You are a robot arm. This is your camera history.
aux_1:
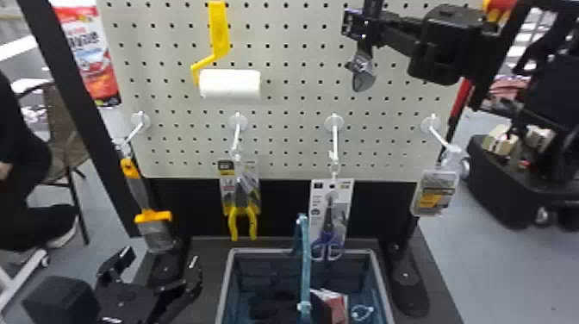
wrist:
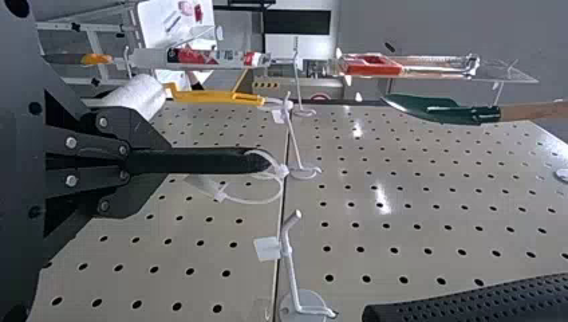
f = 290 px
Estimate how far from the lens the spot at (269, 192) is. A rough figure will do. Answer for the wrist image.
Around 13 in.
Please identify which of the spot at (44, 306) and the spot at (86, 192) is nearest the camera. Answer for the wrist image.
The spot at (86, 192).
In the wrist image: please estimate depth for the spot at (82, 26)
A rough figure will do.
Around 54 in.
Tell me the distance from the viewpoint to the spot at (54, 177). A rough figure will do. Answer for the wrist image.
Around 4 in.
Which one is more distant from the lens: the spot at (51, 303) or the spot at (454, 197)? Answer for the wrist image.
The spot at (454, 197).
